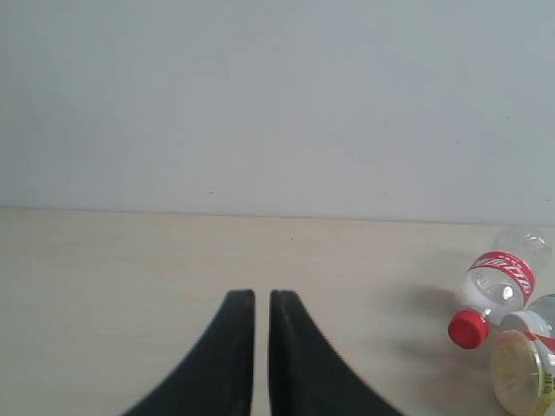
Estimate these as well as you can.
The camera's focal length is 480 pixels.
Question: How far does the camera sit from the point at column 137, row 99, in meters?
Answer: 0.611 m

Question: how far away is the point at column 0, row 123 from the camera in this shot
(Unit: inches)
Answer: 24.4 in

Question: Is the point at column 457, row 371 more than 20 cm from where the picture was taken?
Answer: yes

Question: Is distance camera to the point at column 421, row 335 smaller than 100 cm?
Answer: yes

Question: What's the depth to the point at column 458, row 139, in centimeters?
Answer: 65.8 cm

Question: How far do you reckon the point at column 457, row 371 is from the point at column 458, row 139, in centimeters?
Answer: 32.9 cm

